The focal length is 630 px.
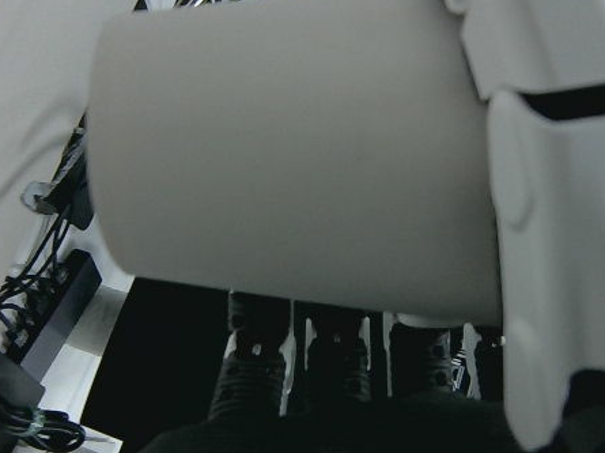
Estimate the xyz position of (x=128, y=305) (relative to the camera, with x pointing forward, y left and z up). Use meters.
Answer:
(0.657, 0.176, -0.080)

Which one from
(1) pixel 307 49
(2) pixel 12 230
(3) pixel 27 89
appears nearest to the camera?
(1) pixel 307 49

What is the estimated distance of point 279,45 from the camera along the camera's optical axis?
10.4cm

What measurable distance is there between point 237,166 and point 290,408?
87 millimetres

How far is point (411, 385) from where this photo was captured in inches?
6.37

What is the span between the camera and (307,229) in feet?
0.34

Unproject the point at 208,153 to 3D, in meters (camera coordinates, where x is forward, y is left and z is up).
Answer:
(0.104, 0.015, 0.012)

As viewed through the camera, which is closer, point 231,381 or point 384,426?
point 384,426

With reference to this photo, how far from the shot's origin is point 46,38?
17.10 inches

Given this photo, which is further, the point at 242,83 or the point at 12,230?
the point at 12,230

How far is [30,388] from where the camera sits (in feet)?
2.15

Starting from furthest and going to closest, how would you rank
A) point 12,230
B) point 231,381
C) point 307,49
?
point 12,230 → point 231,381 → point 307,49

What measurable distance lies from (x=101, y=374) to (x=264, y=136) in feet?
1.96

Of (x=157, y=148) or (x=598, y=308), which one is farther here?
(x=157, y=148)

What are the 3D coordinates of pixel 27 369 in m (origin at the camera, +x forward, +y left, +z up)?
(0.671, 0.281, -0.147)

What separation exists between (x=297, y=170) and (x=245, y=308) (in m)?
0.07

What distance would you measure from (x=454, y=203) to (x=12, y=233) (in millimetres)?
432

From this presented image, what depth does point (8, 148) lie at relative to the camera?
0.43 metres

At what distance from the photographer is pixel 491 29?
0.08m

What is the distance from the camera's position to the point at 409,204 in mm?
98

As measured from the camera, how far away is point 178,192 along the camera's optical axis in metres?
0.11

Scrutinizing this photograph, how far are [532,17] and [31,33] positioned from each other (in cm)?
41.0
